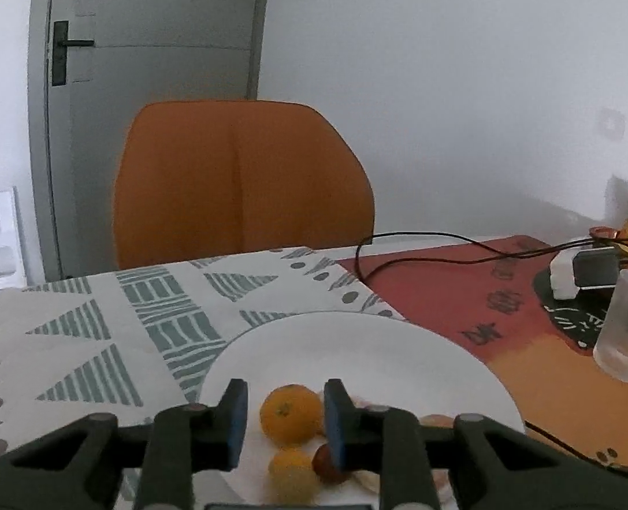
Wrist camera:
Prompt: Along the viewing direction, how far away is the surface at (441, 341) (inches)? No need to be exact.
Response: 13

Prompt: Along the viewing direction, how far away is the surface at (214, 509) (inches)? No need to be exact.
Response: 2

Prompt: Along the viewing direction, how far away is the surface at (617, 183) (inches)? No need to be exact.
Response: 24

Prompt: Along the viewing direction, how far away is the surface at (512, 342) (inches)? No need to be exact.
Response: 16

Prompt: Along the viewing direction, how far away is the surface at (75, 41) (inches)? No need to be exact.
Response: 47

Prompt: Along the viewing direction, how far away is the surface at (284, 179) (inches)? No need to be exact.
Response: 31

